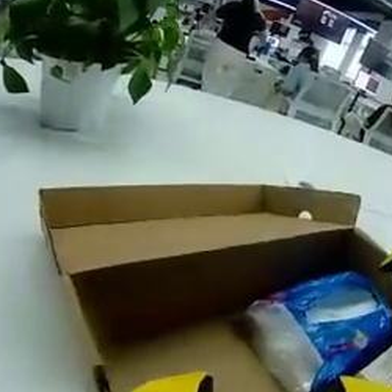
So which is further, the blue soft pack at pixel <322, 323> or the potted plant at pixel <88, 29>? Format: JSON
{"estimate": "potted plant"}
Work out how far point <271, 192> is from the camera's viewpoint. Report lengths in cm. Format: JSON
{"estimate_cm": 44.4}
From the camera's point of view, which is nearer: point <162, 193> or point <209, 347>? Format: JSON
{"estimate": "point <209, 347>"}
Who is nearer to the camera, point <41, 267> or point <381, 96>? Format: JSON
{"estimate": "point <41, 267>"}
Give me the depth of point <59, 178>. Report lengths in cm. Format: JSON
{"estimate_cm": 42.7}
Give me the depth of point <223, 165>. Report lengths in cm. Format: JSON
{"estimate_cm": 59.8}
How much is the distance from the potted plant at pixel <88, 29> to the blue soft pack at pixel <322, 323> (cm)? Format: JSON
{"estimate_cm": 46.9}
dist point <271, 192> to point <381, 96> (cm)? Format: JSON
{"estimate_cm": 387.6}
